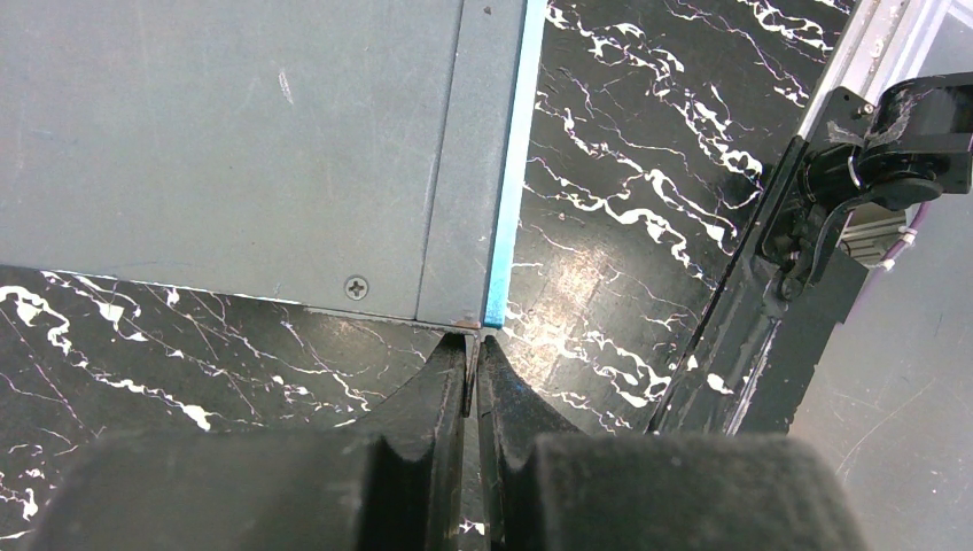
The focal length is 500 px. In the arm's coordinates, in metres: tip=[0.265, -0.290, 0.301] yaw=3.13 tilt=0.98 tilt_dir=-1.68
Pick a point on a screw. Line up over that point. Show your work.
Screw: pixel (356, 286)
Where the gripper would land: (423, 333)
Gap right in the picture: about -0.031 m
Gap up in the picture: about 0.013 m
Picture right, in the arm's axes = (cos(yaw), sin(yaw)) = (cos(3.13), sin(3.13)) = (-1.000, 0.012)
Picture up, in the arm's axes = (-sin(yaw), cos(yaw)) = (-0.012, -1.000)
Move = gap right * picture right + gap up * picture up = -0.031 * (-1.000, 0.012) + 0.013 * (-0.012, -1.000) = (0.031, -0.013) m
Goal = tip + move = (0.265, -0.290) + (0.031, -0.013) = (0.296, -0.303) m
Distance to move = sqrt(0.031^2 + (-0.013)^2) = 0.034 m
Already lined up (within 0.02 m)? 0.034 >= 0.02, so no
